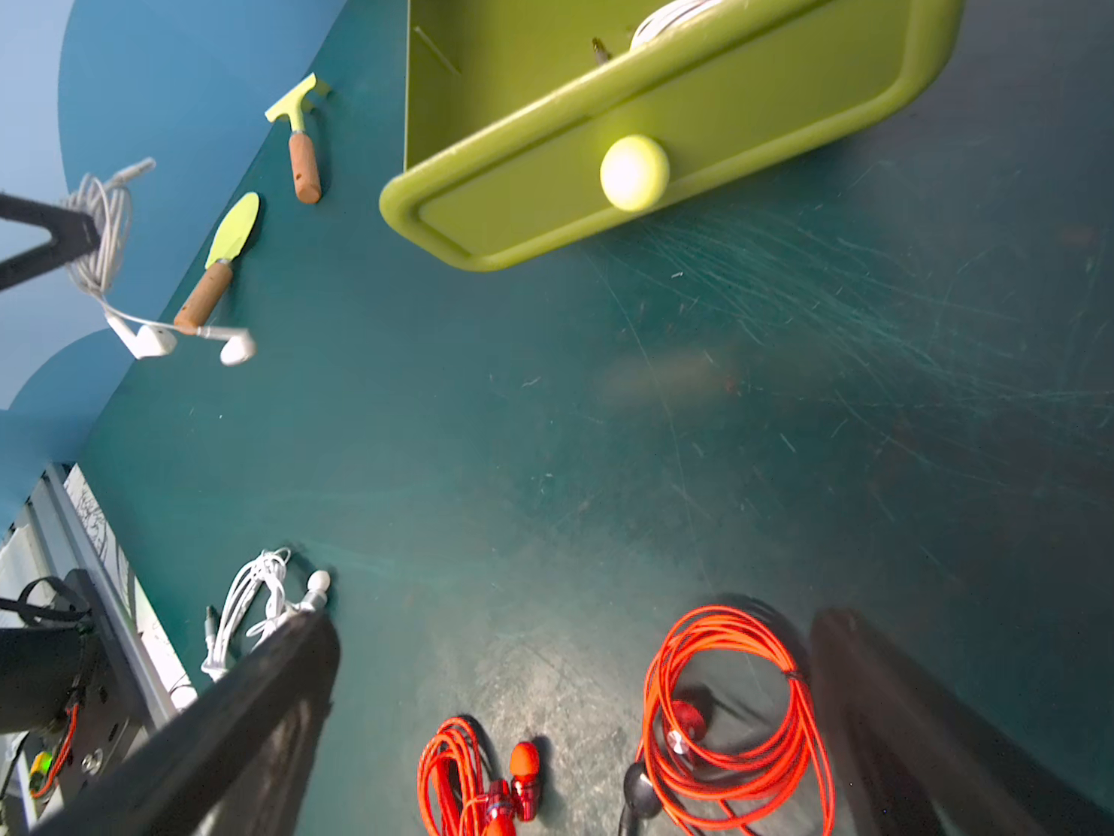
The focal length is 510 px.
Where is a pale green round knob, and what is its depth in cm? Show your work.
Pixel: (636, 161)
Edges: (600, 173), (669, 173)
Size in the image = 669 - 600 = 69 px
Actual size ~ 2.4 cm
Depth = focal length * actual size / size in the image = 510 * 2.4 / 69 = 17.7 cm
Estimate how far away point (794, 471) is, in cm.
21.2
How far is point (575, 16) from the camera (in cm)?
26.5
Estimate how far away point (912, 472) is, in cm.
19.3
